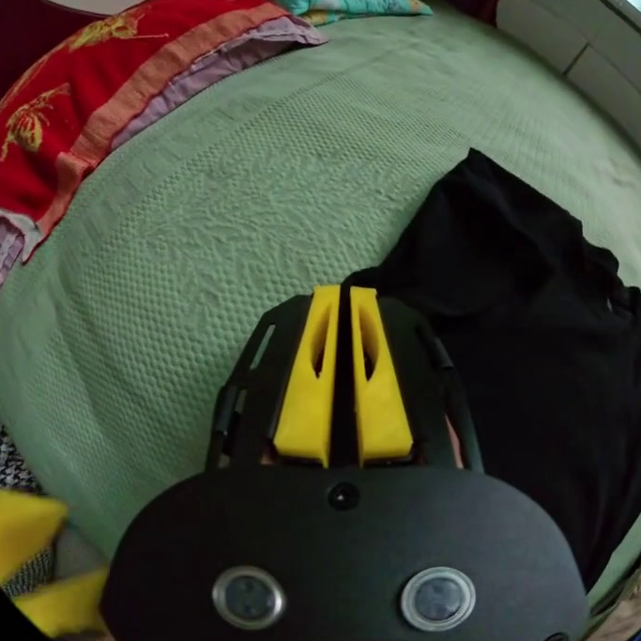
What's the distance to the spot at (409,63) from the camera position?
315 mm.
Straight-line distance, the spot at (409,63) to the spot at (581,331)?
522 mm.
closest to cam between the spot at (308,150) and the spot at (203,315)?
The spot at (203,315).
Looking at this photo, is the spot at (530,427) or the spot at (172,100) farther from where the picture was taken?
The spot at (172,100).
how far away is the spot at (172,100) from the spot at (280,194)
270 mm.
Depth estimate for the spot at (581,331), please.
185 mm.
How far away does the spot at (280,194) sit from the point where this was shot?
230 mm.
